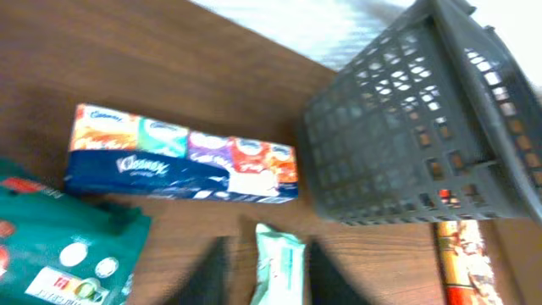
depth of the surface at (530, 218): 0.228 metres.
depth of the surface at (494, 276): 0.806 metres.
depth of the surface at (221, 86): 0.431 metres.
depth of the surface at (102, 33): 0.344 metres.
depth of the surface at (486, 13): 0.532 metres.
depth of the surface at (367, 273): 0.485 metres.
